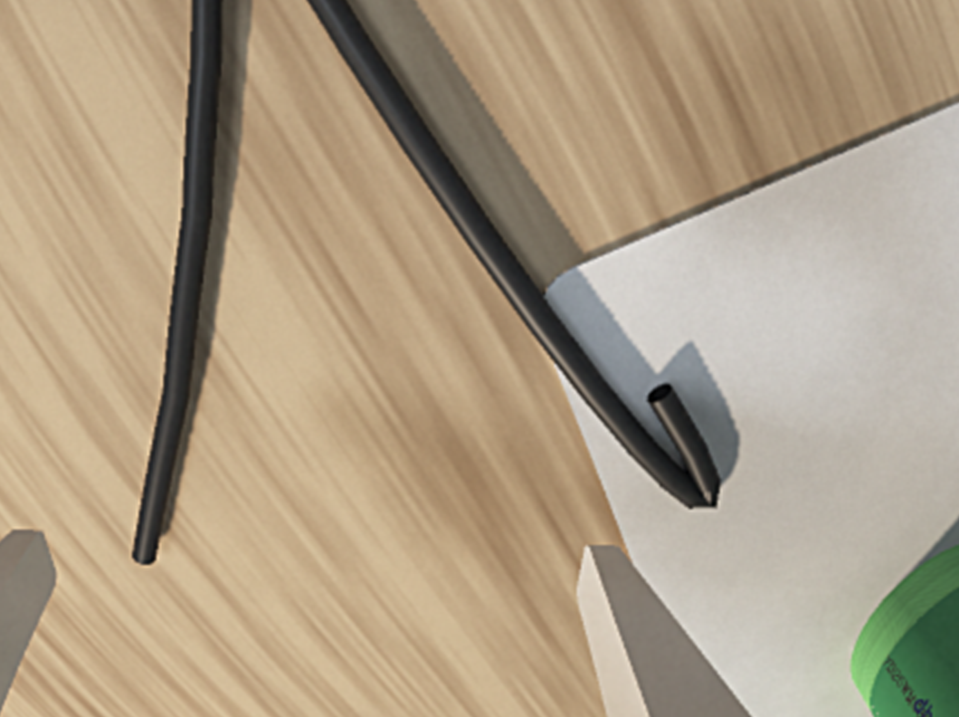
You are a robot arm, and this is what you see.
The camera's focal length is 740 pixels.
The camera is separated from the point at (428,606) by seven inches.
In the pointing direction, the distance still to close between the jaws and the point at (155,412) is three inches.
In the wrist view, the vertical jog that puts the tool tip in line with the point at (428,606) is three inches down.
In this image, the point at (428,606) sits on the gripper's right.
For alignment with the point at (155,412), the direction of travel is left.
